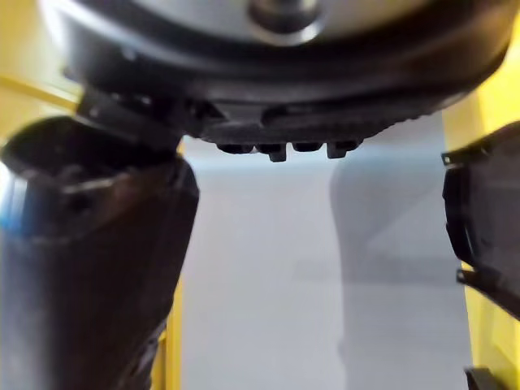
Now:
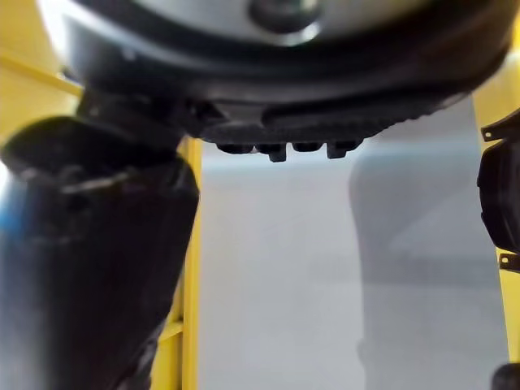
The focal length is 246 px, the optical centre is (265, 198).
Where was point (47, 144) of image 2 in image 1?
on the gripper
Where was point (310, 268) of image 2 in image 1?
[292, 269]
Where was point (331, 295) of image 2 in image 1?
[311, 294]
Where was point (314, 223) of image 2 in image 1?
[296, 226]
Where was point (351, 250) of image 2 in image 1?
[330, 252]
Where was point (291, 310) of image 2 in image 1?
[273, 310]
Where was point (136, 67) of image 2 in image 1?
on the gripper
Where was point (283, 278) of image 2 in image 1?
[267, 279]
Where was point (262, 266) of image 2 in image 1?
[246, 267]
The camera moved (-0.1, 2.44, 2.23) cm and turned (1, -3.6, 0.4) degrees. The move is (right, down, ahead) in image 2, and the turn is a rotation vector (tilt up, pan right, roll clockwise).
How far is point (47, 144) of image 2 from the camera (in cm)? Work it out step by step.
Match in image 1: it moves with the camera, so can't triangulate
Depth ≈ 3.9 cm
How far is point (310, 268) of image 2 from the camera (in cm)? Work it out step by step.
Match in image 1: (292, 269)
Lens distortion: small
Corrected for the turn = (292, 269) rotated by (-1, 3.6, -0.4) degrees = (308, 274)
Disparity in y = 274 - 268 = 6 px, too small to triangulate
Depth ≈ 71.4 cm
